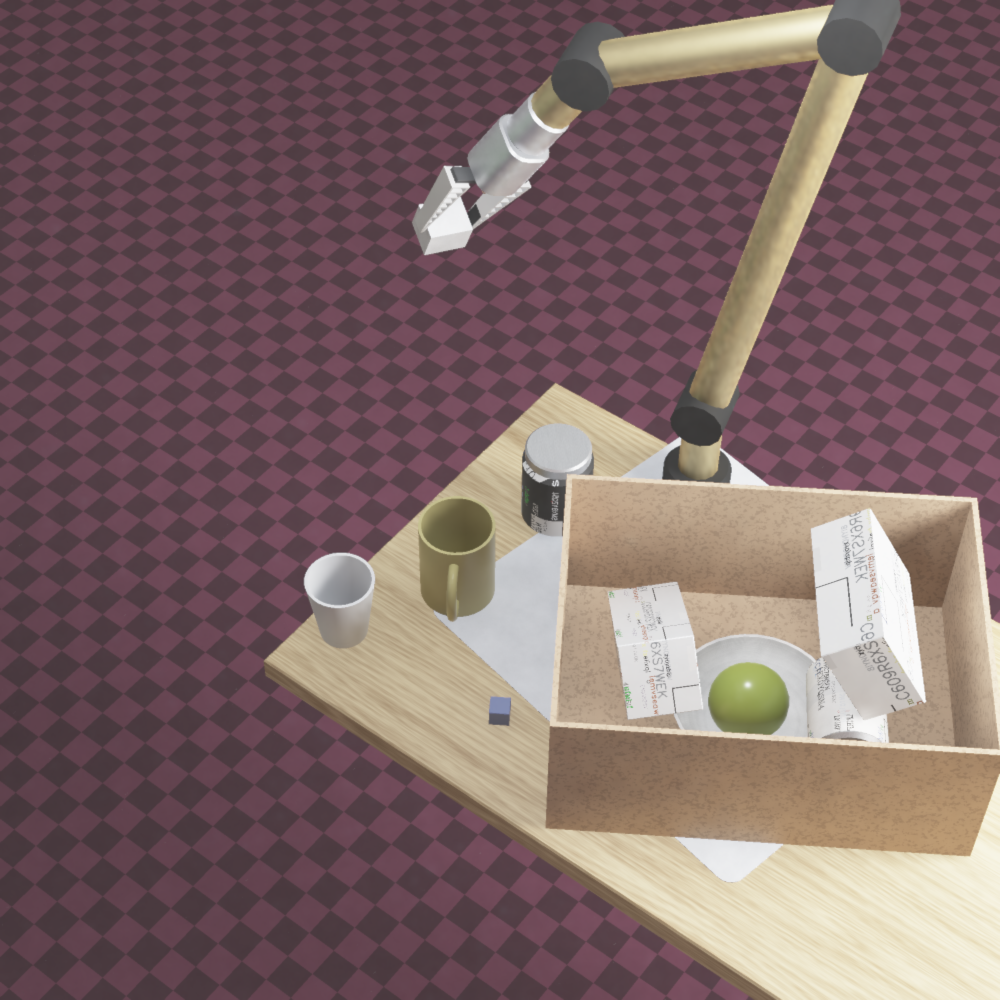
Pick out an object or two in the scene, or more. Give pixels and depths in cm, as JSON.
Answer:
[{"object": "box", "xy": [866, 615], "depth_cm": 174.8}, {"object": "cup", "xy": [341, 598], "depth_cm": 201.7}]

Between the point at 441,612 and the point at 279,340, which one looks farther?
the point at 279,340

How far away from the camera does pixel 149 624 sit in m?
2.97

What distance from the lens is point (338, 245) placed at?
3.54 metres

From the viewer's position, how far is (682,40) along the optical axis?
1.73 m

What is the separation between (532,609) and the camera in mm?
2034

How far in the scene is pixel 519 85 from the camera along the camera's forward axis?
3856 millimetres

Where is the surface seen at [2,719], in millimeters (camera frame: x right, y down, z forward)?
(-725, 320, 2858)

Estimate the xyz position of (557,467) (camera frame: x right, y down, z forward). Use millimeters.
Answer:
(59, -33, 2021)

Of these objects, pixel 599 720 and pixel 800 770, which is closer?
pixel 800 770

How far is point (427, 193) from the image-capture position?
11.941ft

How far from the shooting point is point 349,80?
386.4 cm

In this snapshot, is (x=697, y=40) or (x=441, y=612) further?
(x=441, y=612)

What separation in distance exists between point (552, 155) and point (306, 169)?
46.5 cm

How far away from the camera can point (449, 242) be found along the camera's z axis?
2.01m

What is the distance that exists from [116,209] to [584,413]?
165.7 centimetres

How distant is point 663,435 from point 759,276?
1376 mm

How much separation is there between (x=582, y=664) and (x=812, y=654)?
235 mm
